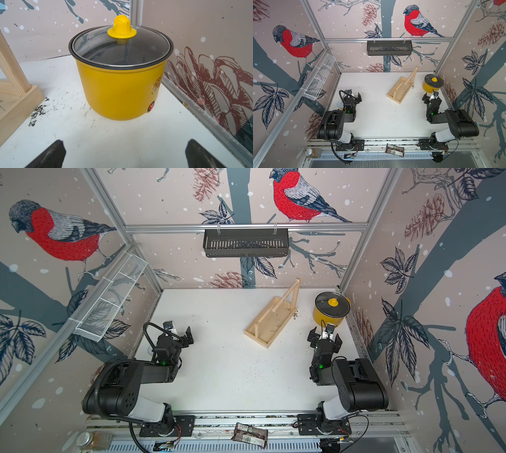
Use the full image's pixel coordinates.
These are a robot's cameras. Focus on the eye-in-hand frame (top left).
whats the distance to the round yellow metal pot @ (122, 90) from the gripper fingers
[centimeters] Tell me briefly.
The distance from the fingertips to the round yellow metal pot @ (122, 90) is 8.8 centimeters.
